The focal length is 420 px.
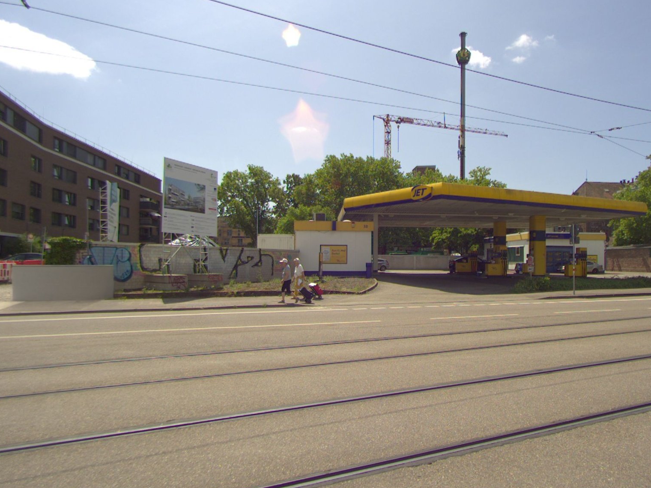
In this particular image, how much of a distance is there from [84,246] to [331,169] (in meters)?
57.2

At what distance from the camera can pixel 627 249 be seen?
2174 inches

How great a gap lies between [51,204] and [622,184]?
78865mm

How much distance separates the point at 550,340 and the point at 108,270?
52.8 feet

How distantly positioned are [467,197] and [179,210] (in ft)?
54.3

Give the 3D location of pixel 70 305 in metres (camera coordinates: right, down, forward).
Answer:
(-7.66, 1.80, 13.15)

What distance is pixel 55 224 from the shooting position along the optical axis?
56054 millimetres

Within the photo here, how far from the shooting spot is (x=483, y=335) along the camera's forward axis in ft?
26.1

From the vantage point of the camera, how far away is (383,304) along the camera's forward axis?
1383cm

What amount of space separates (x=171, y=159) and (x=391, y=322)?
1308 centimetres

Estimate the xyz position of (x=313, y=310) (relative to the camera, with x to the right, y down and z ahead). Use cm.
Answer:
(-33, 181, 1201)

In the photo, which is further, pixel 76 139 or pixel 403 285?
pixel 76 139

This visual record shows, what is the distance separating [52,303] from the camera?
44.7 ft

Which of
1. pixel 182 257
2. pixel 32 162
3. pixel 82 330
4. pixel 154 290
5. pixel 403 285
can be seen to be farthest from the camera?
pixel 32 162

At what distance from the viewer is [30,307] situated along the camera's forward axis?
507 inches

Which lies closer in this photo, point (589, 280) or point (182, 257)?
point (182, 257)

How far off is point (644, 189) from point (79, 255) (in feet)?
216

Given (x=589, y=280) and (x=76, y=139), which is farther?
(x=76, y=139)

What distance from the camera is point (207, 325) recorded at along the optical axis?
8992 millimetres

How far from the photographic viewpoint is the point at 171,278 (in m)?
17.8

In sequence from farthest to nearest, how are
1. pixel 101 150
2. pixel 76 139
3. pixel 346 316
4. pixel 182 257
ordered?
pixel 101 150 → pixel 76 139 → pixel 182 257 → pixel 346 316

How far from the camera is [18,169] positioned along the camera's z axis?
157ft

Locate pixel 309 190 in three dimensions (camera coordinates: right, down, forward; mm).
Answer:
(-2430, -8415, 69267)
